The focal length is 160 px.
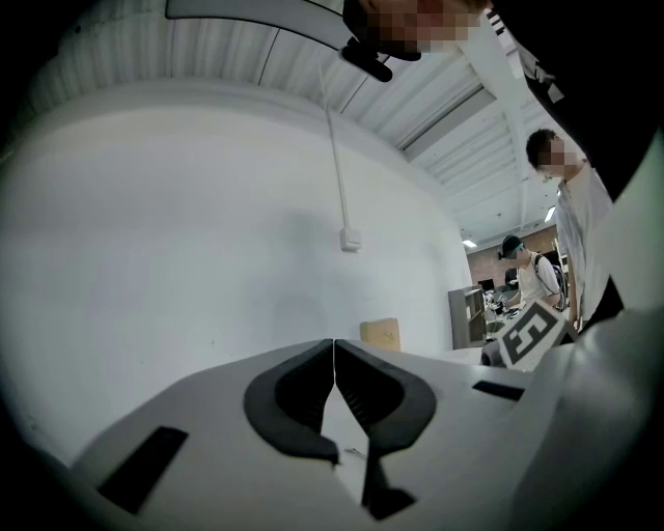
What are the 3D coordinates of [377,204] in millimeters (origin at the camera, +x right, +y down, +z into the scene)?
(265, -352, 874)

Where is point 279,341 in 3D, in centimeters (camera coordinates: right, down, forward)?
(-16.5, 24.3, 44.7)

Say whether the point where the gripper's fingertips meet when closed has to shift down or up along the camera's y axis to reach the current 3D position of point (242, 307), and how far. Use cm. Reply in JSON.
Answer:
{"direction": "down", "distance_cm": 7.6}

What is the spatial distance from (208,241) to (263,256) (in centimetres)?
18.3

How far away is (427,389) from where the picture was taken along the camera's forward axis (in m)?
0.045

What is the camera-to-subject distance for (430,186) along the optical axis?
1556mm

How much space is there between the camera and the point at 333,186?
736 millimetres

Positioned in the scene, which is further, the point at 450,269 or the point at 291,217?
the point at 450,269

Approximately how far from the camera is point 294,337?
0.472m

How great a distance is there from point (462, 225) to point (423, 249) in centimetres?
200.8

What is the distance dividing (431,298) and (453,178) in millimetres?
1557

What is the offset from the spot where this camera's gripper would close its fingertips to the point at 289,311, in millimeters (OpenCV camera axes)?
(-146, 102, 380)

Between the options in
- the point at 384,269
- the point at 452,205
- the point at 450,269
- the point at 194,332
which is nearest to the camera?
the point at 194,332

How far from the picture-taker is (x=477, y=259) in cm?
302.0

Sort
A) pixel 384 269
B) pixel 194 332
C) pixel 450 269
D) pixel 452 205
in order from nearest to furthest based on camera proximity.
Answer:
pixel 194 332, pixel 384 269, pixel 450 269, pixel 452 205

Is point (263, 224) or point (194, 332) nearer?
point (194, 332)

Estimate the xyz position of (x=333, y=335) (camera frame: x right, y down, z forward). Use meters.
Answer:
(0.005, 0.262, 0.544)

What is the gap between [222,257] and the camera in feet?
1.392

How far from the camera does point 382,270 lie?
75.4 cm

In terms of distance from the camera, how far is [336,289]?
0.598 m

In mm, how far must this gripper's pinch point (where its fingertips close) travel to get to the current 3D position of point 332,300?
476

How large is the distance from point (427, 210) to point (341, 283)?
4.037 ft

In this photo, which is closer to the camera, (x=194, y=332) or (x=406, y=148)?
(x=194, y=332)

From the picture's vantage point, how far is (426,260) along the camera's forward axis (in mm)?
1017

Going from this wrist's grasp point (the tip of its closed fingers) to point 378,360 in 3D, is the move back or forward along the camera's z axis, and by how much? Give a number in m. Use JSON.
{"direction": "back", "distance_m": 0.040}

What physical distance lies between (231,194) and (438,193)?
2169 millimetres

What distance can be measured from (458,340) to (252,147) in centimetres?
178.7
